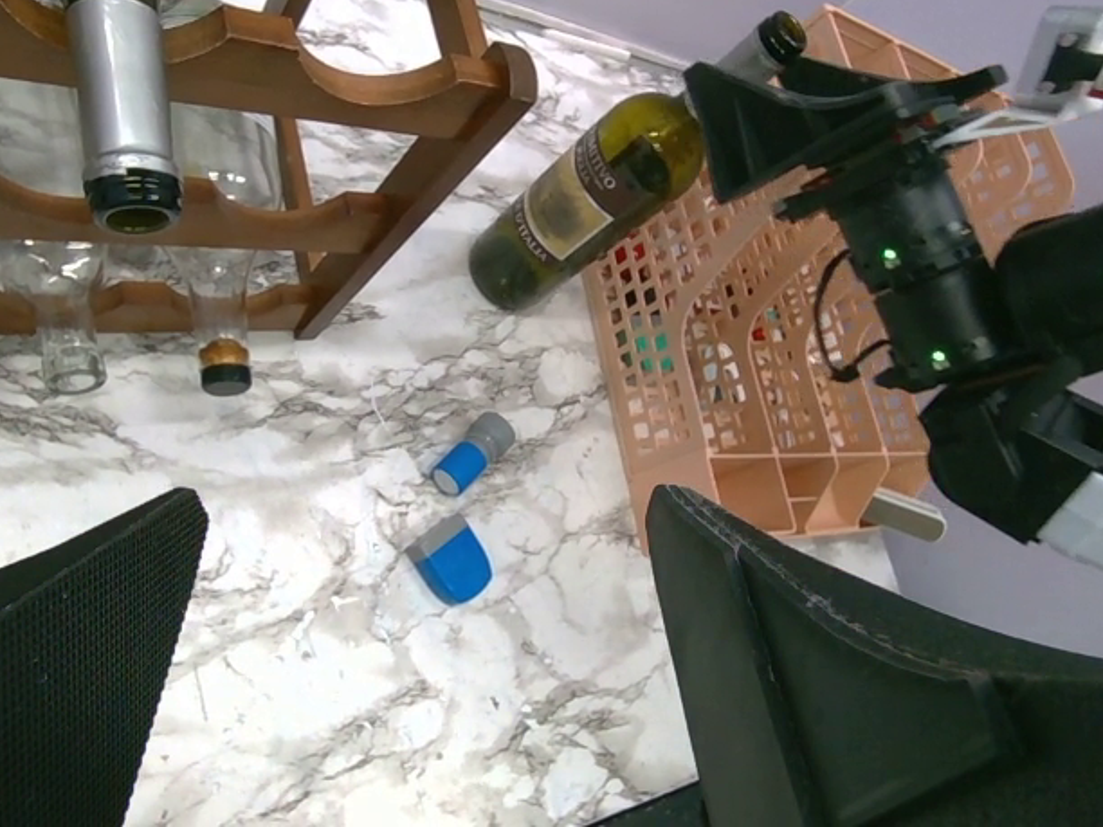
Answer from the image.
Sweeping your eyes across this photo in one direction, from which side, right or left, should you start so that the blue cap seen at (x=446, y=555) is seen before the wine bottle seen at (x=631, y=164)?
left
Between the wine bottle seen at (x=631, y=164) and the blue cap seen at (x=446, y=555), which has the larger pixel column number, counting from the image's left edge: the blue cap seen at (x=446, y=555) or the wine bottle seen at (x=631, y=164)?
the wine bottle
